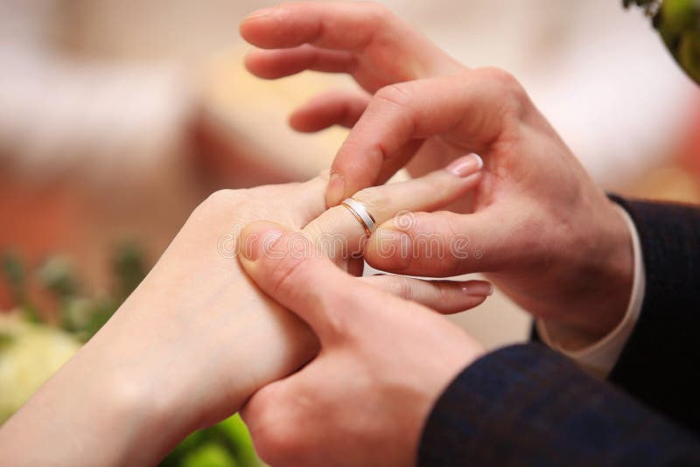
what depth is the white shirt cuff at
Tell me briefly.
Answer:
Looks like 0.449 m.
